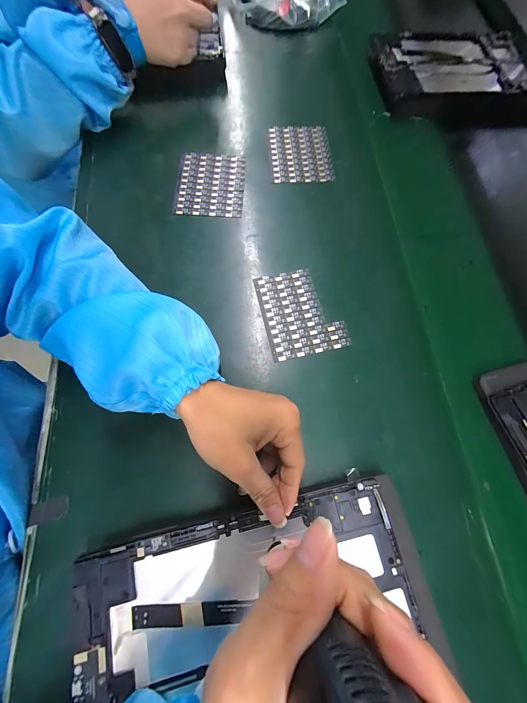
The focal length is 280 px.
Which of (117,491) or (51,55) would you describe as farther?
(51,55)

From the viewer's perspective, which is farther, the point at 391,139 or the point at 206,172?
the point at 391,139

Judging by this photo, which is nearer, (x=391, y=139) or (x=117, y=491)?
(x=117, y=491)

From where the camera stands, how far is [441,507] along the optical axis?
0.819 ft

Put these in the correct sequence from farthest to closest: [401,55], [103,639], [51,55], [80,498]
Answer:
[401,55], [51,55], [80,498], [103,639]

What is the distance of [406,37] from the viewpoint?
0.455 meters

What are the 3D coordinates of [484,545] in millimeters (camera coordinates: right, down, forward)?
(189, 166, 237)

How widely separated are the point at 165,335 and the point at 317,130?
0.375m

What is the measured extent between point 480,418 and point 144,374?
0.315 meters

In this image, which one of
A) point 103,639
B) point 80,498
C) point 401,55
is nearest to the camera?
point 103,639

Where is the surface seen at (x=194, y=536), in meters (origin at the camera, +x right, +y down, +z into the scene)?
(-0.054, 0.144, 0.215)

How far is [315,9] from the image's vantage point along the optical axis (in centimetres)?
47.1

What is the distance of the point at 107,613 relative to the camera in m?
0.198

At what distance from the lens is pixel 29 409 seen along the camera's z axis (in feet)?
0.858

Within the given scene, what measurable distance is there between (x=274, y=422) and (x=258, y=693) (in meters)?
0.125

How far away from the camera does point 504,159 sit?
398mm

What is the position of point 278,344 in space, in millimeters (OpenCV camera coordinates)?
(15, -7, 289)

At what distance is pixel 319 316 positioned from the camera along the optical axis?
0.984 ft

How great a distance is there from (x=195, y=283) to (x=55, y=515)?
257 millimetres

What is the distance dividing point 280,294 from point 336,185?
0.181 metres

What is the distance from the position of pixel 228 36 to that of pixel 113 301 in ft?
1.774

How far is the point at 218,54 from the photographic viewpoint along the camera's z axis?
1.327ft

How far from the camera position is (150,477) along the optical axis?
0.848 ft
